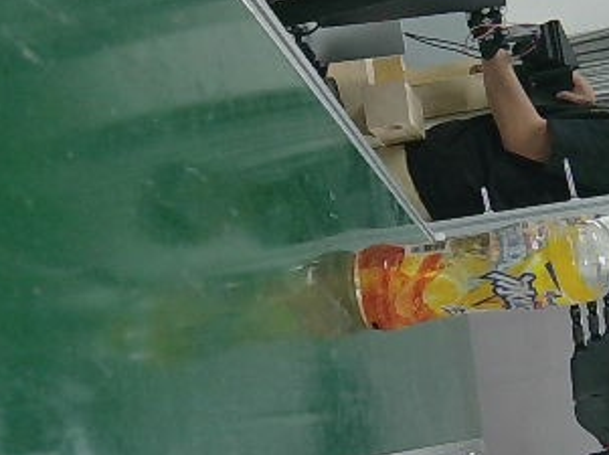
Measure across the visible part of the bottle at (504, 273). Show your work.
Actual span: about 6.0 cm
Endpoints: (498, 230), (509, 308)
Span in pixels = sqrt((509 - 498)^2 + (308 - 230)^2) = 79 px
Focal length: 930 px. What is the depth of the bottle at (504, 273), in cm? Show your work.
Distance from the camera = focal length * actual span / span in pixels = 930 * 6.0 / 79 = 70.6 cm
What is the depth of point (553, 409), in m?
1.72
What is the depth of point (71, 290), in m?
0.26
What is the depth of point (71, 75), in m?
0.28
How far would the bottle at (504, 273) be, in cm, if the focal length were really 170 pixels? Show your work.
Distance from the camera = focal length * actual span / span in pixels = 170 * 6.0 / 79 = 12.9 cm
